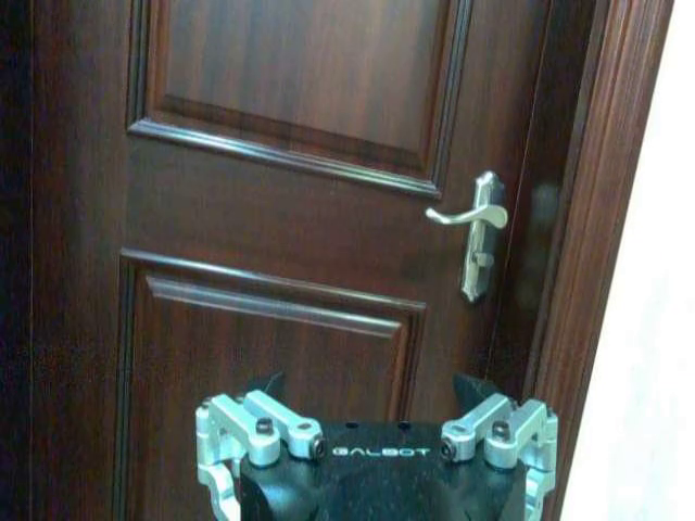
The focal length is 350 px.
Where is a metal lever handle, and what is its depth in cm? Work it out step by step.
Location: (493, 214)
Edge pixels: (426, 212), (507, 217)
Size in pixels = √((507 − 426)² + (217 − 212)²) = 81 px
Actual size ≈ 11.8 cm
Depth = focal length × actual size / size in pixels = 350 × 11.8 / 81 = 51.0 cm
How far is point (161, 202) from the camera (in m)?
0.51
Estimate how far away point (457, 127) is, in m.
0.53
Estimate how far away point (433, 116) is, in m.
0.52
